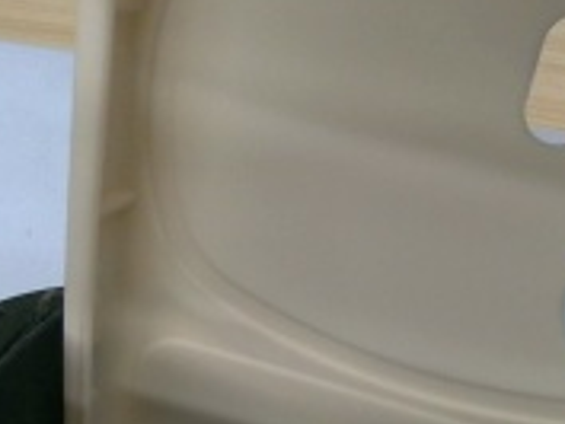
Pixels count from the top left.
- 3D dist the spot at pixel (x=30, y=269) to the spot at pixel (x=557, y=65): 0.169 m
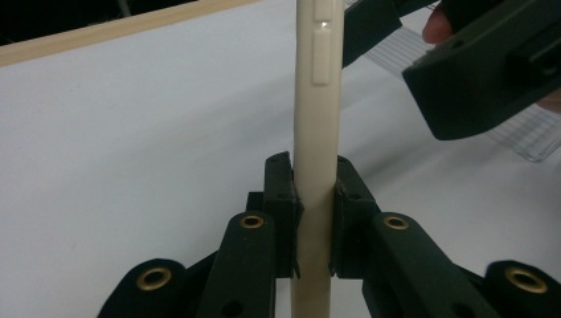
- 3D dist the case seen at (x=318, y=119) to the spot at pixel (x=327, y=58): 0.016 m
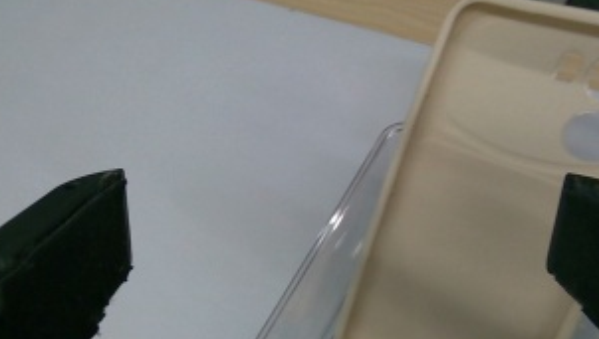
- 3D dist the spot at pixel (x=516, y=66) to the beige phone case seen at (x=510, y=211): 0.058 m
